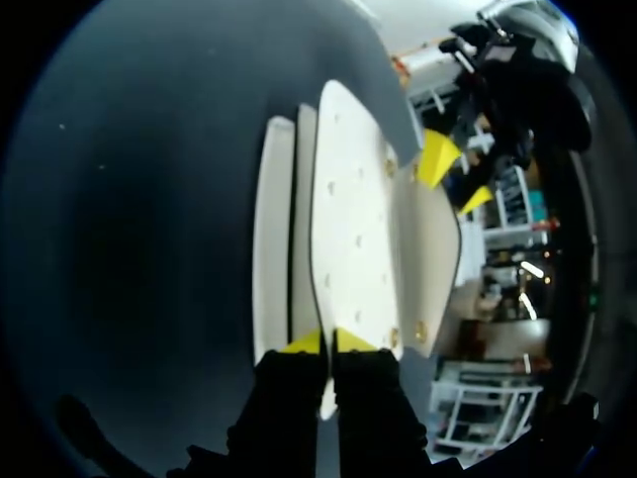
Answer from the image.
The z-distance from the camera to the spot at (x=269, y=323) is 5.2 inches.
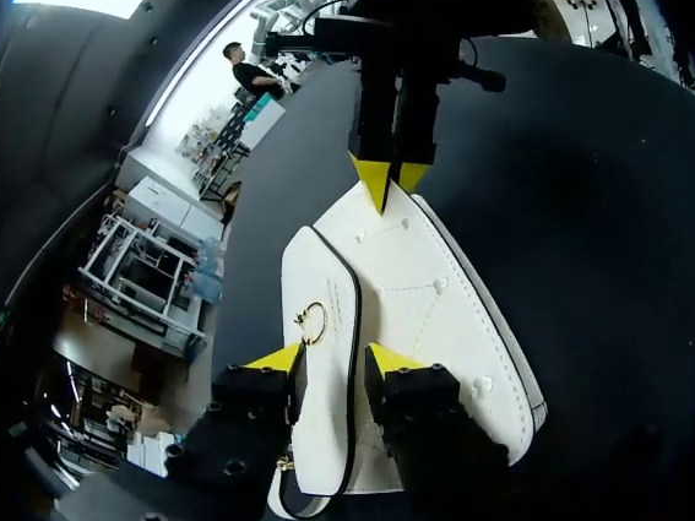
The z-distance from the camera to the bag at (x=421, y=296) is 4.4 inches.
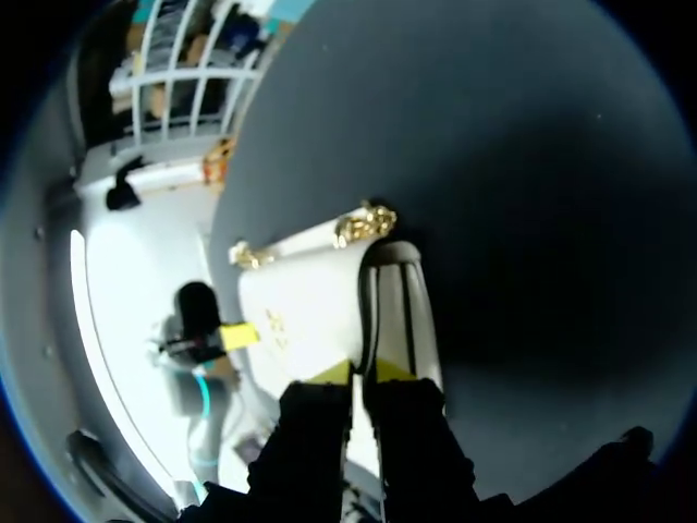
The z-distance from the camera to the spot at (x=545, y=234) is 2.8 inches.
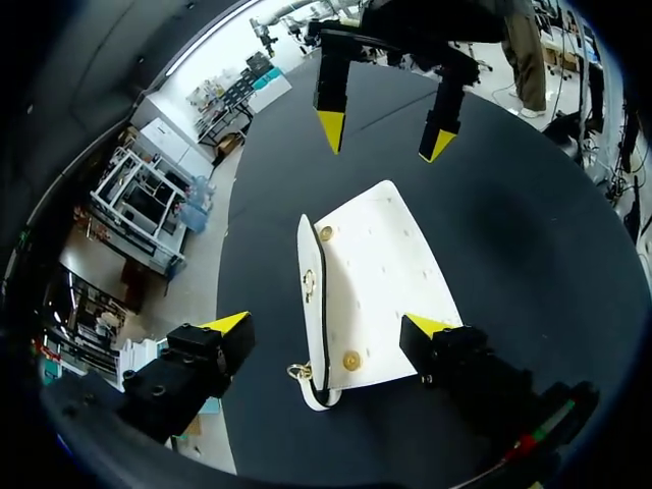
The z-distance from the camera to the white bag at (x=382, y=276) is 7.4 inches.
